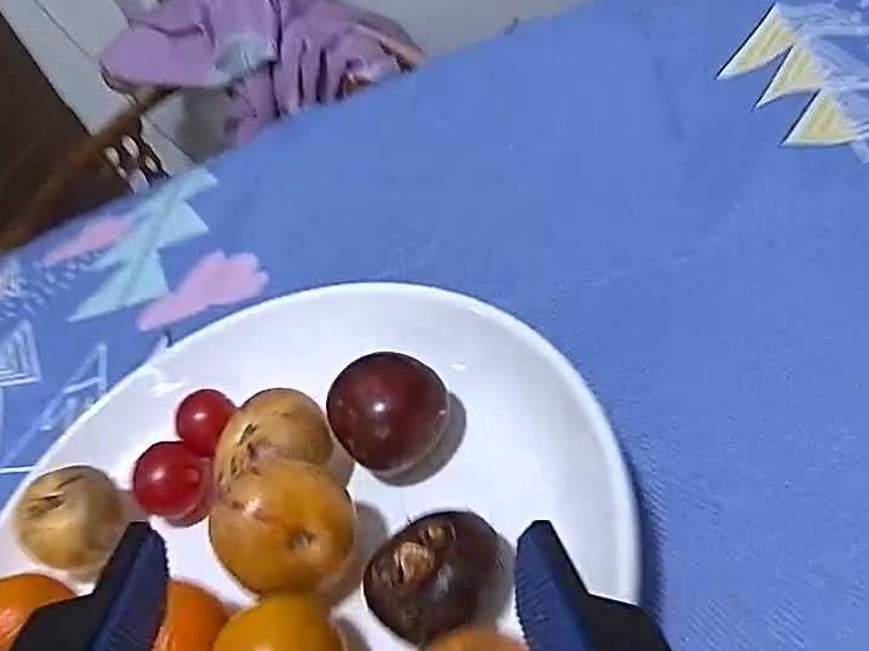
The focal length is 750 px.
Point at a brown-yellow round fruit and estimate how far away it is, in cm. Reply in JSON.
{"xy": [281, 519], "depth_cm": 21.3}
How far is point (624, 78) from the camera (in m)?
0.364
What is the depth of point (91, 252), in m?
0.527
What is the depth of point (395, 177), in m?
0.396
